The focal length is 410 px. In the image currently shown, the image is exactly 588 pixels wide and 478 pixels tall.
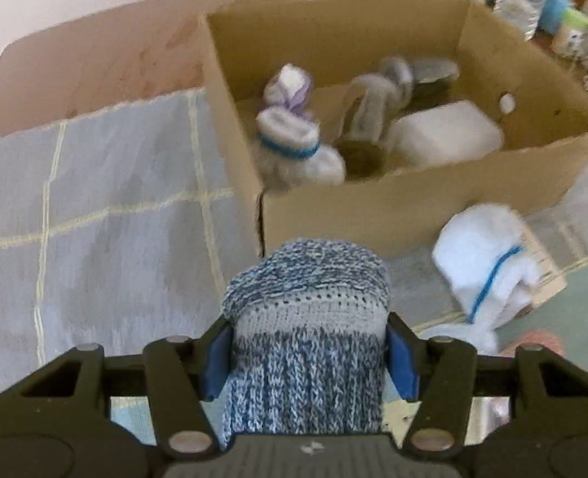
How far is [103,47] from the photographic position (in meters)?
0.468

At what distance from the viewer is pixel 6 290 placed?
0.268 metres

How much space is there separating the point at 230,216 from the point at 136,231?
0.075 meters

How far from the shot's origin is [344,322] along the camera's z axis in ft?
0.402

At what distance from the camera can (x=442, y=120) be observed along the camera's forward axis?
12.98 inches

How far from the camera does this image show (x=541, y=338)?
0.222 metres

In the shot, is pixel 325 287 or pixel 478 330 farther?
pixel 478 330

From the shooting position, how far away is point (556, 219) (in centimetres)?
32.2

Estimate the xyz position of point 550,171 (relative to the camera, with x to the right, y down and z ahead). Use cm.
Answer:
(18.9, -4.8, 25.8)

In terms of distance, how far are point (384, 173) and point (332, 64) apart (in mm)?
136

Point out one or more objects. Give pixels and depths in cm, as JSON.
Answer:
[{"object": "rolled blue-and-white knit sock", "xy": [308, 321], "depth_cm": 12.3}, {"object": "cardboard box", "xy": [404, 205], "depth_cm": 22.7}, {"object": "grey checked mat", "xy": [84, 205], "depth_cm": 31.5}]

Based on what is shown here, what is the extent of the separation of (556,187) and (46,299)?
417 mm

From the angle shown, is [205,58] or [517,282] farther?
[205,58]

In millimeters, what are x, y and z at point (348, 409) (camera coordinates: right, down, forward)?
(16, 50, 113)

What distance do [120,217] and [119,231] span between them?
14mm

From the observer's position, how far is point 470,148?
31.5 cm

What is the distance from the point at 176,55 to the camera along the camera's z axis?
1.471ft
